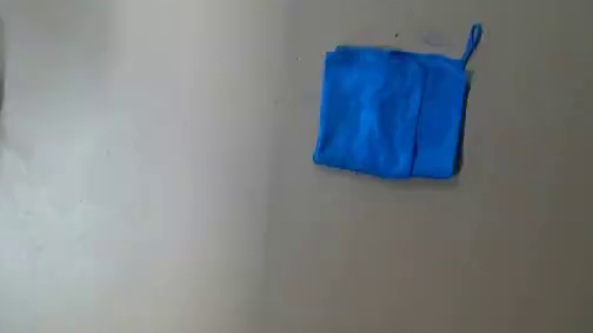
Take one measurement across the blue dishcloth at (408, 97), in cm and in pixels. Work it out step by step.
Real size ≈ 17.2 cm
Edges: (324, 87), (465, 105)
Size in pixels = √((465 − 324)² + (105 − 87)²) = 142 px
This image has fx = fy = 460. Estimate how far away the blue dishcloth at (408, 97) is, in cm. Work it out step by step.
Distance from the camera = focal length × real size ÷ size in pixels = 460 × 17.2 ÷ 142 = 55.7 cm
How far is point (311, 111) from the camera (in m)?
0.560
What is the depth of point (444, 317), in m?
0.599
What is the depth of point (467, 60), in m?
0.546
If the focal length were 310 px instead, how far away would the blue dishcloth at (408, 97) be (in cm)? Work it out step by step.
Distance from the camera = focal length × real size ÷ size in pixels = 310 × 17.2 ÷ 142 = 37.5 cm
